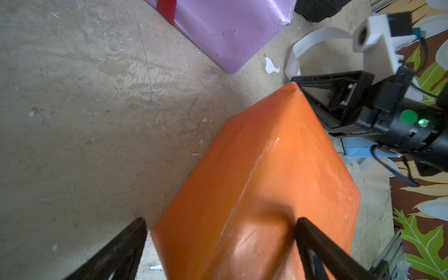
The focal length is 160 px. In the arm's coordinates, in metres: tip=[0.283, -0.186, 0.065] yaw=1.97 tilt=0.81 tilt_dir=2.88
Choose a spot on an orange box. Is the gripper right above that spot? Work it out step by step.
Orange box: at (271, 175)
Spot straight below the gripper: (223, 227)
Error right in the image ≈ 0.016 m
Error up in the image ≈ 0.029 m
Image right, in the arm's axes = (cos(yaw), sin(yaw)) = (cos(1.97), sin(1.97)) = (-0.389, 0.921)
Image up, in the arm's axes = (-sin(yaw), cos(yaw)) = (-0.921, -0.389)
Move = error right × image right + error up × image up = 0.016 × (-0.389, 0.921) + 0.029 × (-0.921, -0.389) = (-0.033, 0.003) m
Target = tip + move = (0.283, -0.186) + (-0.033, 0.003) = (0.250, -0.183) m
Length of the move = √((-0.033)² + 0.003²) = 0.033 m
Lined up (within 0.02 m)? 0.033 ≥ 0.02, so no
